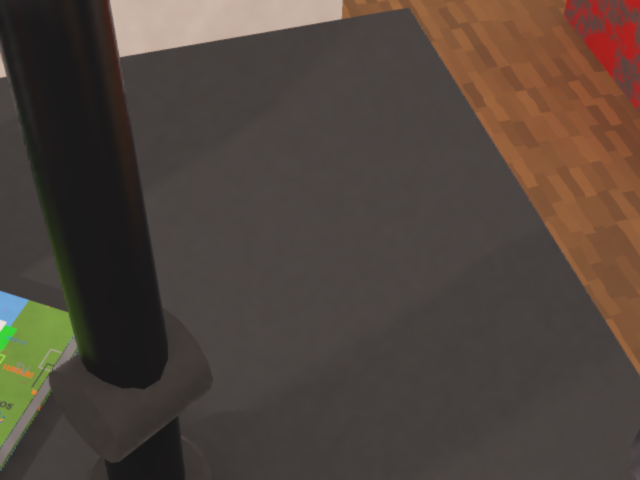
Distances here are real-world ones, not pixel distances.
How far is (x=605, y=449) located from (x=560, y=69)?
5.330 feet

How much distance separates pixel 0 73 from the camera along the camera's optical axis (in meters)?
1.150

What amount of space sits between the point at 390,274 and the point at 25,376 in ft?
0.838

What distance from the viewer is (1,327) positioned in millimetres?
716

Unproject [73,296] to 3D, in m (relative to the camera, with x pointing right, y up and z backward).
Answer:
(-0.107, -0.025, -0.486)

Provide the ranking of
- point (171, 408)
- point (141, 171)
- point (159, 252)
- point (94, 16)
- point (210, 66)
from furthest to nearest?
point (210, 66) → point (141, 171) → point (159, 252) → point (171, 408) → point (94, 16)

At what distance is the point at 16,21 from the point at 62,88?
0.030m

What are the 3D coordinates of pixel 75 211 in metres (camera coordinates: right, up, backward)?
(-0.097, 0.011, -0.444)

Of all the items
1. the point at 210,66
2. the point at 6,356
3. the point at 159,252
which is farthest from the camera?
the point at 210,66

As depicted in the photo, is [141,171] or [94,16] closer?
[94,16]

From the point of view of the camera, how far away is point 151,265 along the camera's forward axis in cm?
49.1

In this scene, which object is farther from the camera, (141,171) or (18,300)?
(141,171)

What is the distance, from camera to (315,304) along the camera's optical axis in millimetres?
759

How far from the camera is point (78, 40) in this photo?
0.391 metres

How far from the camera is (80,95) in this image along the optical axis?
1.331 ft

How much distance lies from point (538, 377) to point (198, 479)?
236 millimetres

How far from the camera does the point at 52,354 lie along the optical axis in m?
0.702

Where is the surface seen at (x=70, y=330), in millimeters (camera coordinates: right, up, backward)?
(-160, -58, -716)

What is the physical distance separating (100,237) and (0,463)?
26.9 centimetres

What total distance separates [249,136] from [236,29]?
0.364 metres

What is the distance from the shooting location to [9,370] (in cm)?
69.3

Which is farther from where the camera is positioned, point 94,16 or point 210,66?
point 210,66

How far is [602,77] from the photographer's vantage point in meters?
2.200
